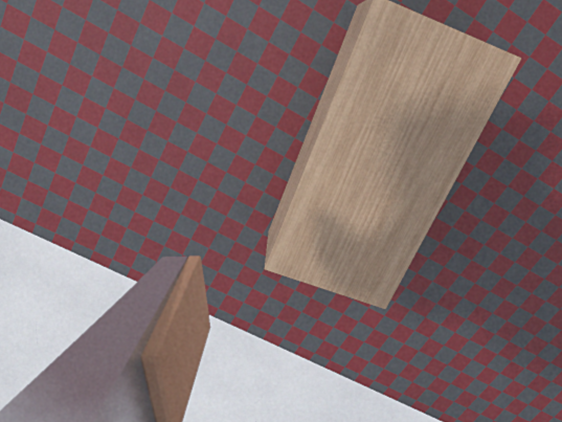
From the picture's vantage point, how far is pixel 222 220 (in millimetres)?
218

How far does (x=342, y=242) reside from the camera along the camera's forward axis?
17.7cm

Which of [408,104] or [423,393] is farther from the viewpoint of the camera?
[423,393]

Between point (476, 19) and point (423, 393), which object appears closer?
point (476, 19)

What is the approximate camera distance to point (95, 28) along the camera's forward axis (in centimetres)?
18.6

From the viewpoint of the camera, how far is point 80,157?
0.21 metres

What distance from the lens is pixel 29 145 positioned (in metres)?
0.20

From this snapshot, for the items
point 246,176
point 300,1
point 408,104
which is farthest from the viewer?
point 246,176

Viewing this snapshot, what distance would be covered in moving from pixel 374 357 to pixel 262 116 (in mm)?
155

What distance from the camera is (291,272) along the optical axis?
0.600 ft

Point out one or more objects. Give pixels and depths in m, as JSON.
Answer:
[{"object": "block", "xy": [383, 150], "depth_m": 0.162}]

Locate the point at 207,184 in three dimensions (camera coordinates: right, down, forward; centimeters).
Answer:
(-3.7, -1.3, 21.1)

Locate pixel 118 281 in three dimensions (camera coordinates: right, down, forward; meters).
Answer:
(-0.089, 0.038, 0.233)

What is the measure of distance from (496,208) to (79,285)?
0.743 ft

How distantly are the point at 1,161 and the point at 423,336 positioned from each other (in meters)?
0.24

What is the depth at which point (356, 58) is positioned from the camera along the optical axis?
0.15 metres

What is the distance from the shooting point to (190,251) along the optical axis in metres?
0.23

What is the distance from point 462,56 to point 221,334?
0.19m
